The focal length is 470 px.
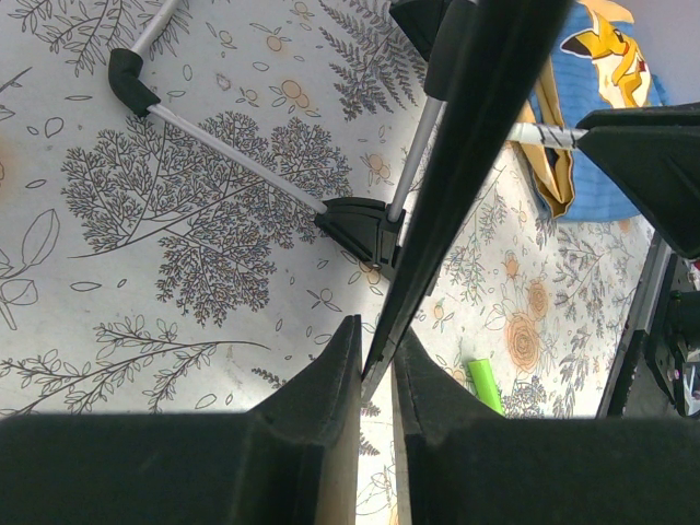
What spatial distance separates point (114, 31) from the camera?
192 mm

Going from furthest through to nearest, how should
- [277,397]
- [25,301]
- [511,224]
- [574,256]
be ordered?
[574,256] → [511,224] → [25,301] → [277,397]

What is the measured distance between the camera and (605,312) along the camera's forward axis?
0.413 meters

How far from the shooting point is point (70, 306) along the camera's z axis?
16.3cm

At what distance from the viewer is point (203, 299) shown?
19.1 centimetres

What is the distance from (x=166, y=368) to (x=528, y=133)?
0.191 meters

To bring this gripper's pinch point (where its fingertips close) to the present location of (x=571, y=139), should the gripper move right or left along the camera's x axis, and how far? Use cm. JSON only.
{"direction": "right", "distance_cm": 9.7}

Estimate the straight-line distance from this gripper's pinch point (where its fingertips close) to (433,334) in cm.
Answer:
12.6

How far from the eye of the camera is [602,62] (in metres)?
0.489

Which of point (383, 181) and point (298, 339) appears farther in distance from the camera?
point (383, 181)

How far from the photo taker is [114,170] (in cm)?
18.1

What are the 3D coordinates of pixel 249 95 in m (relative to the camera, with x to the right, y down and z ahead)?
(-0.047, -0.078, 0.225)

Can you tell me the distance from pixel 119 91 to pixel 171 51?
3.3 centimetres

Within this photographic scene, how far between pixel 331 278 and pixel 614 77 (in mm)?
485

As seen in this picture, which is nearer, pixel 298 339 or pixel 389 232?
pixel 298 339

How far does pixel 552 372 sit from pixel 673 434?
33.9 centimetres

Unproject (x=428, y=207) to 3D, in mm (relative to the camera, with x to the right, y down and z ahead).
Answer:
(10, -7, 57)

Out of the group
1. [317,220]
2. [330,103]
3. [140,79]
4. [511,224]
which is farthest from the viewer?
[511,224]

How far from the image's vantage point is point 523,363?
1.038ft

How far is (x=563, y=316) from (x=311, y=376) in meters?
0.324

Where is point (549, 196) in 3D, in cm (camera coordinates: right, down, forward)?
(16.1, -5.3, 36.8)

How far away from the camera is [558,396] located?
33.5 centimetres

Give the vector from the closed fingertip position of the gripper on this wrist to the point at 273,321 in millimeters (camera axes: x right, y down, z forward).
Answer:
(-42, 5, 59)

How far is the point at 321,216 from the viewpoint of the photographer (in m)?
0.233

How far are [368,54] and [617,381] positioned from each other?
346 millimetres

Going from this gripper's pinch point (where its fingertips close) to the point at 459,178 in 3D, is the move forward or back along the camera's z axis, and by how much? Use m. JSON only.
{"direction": "back", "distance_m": 0.096}
